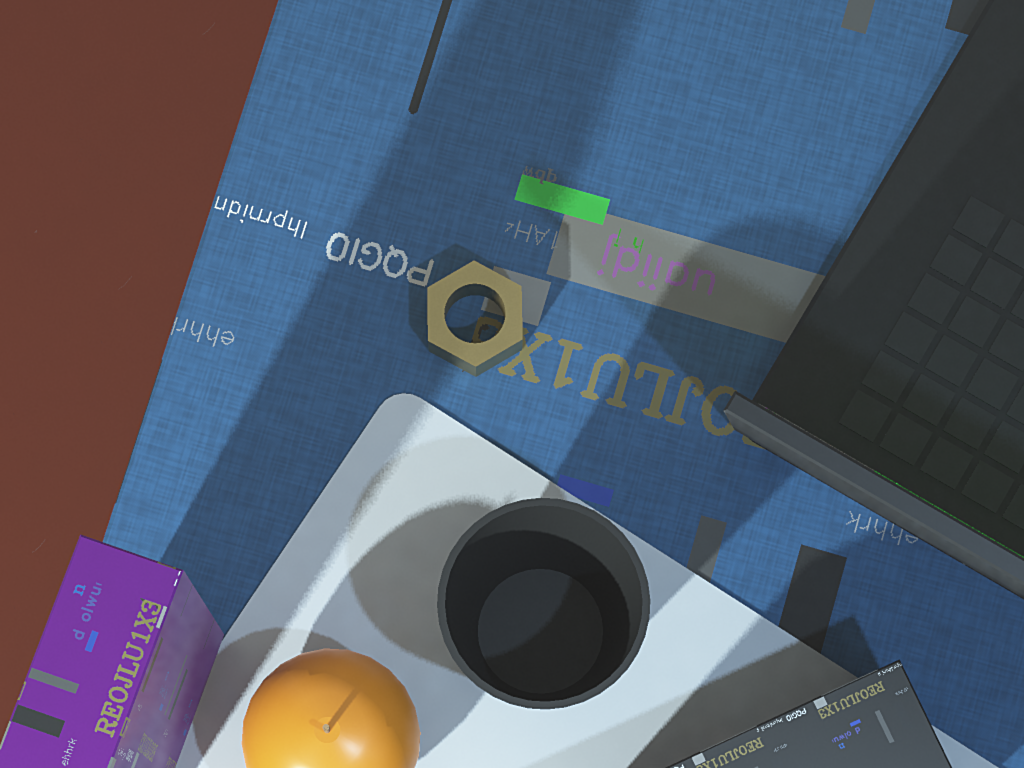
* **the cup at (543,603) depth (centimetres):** 128
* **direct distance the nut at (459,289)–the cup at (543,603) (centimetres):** 13
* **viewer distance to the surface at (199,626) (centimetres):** 120
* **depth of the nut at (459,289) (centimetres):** 130
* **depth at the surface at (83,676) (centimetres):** 111
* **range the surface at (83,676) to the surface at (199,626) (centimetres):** 10
